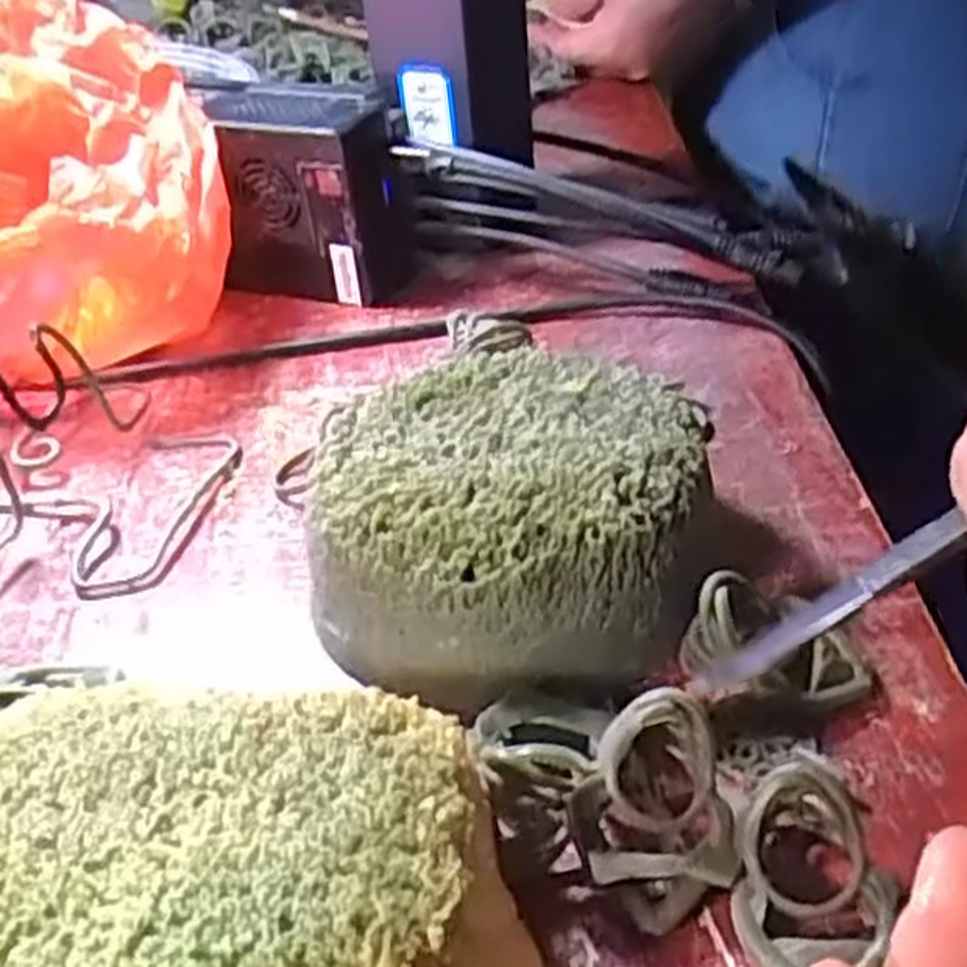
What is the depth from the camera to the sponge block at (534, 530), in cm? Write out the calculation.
Edges: (304, 507), (711, 505)
Physical size parallel to the image plane ≈ 10.9 cm
Size in pixels = √((711 − 304)² + (507 − 505)²) = 407 px
Focal length ≈ 1100 px
Depth = focal length × physical size / size in pixels = 1100 × 10.9 / 407 = 29.5 cm
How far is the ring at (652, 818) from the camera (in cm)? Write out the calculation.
Edges: (626, 707), (679, 923)
Physical size parallel to the image plane ≈ 4.4 cm
Size in pixels = √((679 − 626)² + (923 − 707)²) = 222 px
Depth = focal length × physical size / size in pixels = 1100 × 4.4 / 222 = 21.8 cm
